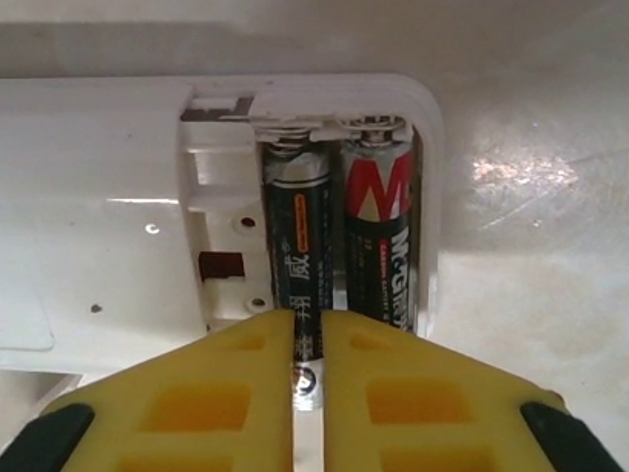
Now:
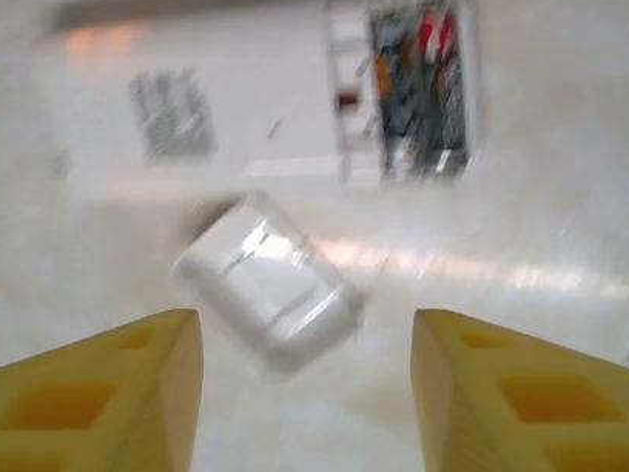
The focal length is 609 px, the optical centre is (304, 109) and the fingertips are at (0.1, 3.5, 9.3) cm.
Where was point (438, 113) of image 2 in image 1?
[371, 288]
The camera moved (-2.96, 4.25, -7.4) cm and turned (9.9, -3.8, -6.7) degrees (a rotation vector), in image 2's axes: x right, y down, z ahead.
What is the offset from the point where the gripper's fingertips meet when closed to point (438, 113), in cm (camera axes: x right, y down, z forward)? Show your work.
Same point in image 1: (371, 288)
Lens distortion: small
Corrected for the turn = (371, 288) rotated by (-9.9, 3.8, 6.7) degrees = (389, 422)
Shift in y = 422 - 113 = 309 px
Pixels from centre = 422 - 109 = 313 px
Depth = (focal length · move down - pixels from centre · move ahead) / shift = (609 · 4.25 - 313 · (-7.4)) / 309 = (2588.25 - (-2316.2)) / 309 = 4904.45 / 309 = 15.9 cm
Right of the camera = (x - centre x) · depth / focal length = (438 - 304) · 15.9 / 609 = 3.5 cm
Down from the camera = (y - centre y) · depth / focal length = (113 - 109) · 15.9 / 609 = 0.1 cm
Offset = (right, down, depth) - fingertips = (3.5, 0.1, 15.9) - (0.1, 3.5, 9.3) = (3.4, -3.4, 6.6) cm
Between the fingers? no
